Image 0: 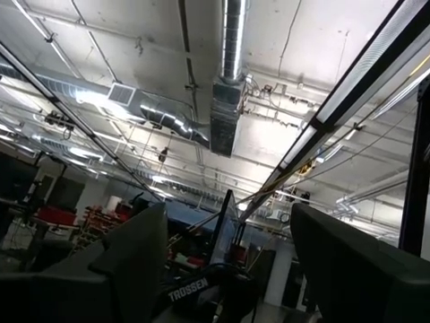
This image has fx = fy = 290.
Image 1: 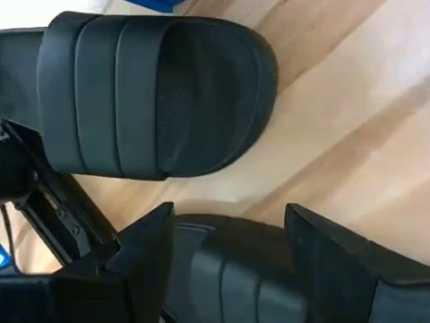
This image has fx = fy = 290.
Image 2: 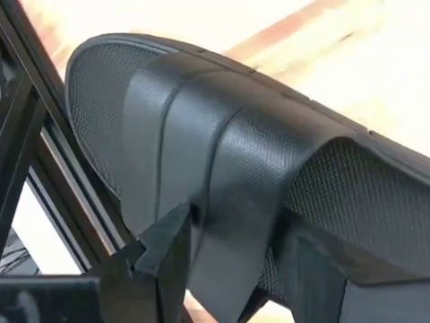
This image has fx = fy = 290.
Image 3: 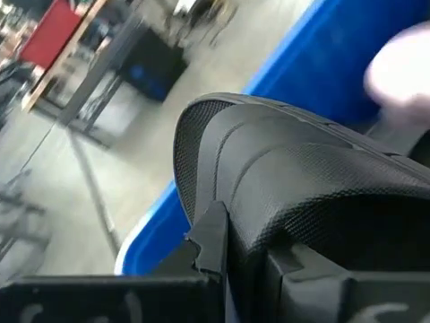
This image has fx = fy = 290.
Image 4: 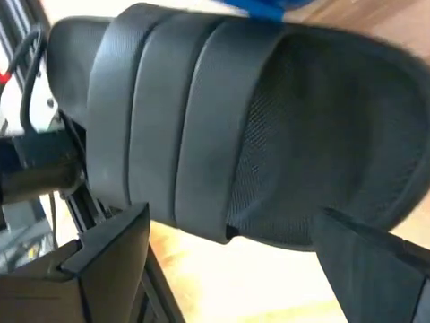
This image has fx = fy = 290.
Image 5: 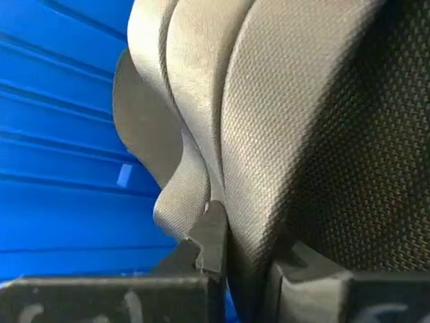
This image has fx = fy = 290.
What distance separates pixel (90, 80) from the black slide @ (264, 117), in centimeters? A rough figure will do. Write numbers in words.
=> nineteen centimetres
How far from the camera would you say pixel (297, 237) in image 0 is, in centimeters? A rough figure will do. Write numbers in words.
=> ten centimetres
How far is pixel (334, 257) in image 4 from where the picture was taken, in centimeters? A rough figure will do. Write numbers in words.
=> nine centimetres
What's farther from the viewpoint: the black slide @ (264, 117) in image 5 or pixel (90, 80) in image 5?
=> pixel (90, 80) in image 5
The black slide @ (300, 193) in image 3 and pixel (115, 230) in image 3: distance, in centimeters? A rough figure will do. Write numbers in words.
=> two hundred forty-four centimetres
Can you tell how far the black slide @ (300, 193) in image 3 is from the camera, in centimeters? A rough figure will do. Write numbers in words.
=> eight centimetres
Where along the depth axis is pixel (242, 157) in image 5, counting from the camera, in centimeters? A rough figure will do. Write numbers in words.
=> eight centimetres
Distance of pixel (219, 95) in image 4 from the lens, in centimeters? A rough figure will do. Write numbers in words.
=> twelve centimetres
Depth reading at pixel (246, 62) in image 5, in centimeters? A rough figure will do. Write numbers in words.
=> eight centimetres
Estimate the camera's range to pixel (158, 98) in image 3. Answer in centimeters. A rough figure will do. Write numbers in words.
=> two hundred seventy-two centimetres
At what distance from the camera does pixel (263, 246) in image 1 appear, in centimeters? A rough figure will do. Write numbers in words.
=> eighteen centimetres
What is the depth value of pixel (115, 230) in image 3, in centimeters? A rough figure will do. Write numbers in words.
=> two hundred thirty-one centimetres
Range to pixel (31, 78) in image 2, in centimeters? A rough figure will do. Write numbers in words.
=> eighteen centimetres
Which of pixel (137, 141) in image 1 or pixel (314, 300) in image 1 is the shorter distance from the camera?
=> pixel (314, 300) in image 1
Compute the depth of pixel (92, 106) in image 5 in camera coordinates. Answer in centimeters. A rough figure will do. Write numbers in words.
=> twenty-three centimetres
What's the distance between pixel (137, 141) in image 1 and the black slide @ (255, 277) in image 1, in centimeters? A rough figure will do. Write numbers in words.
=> ten centimetres
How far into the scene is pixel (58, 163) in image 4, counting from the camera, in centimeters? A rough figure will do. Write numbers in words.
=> twenty-three centimetres
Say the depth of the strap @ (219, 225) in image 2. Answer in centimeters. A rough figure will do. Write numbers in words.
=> ten centimetres
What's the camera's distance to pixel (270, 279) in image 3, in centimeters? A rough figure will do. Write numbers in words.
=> six centimetres
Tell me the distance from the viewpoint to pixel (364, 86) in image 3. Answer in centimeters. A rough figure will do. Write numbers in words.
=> thirty-seven centimetres
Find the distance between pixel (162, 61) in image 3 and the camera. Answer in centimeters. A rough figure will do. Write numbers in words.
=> two hundred sixty-four centimetres
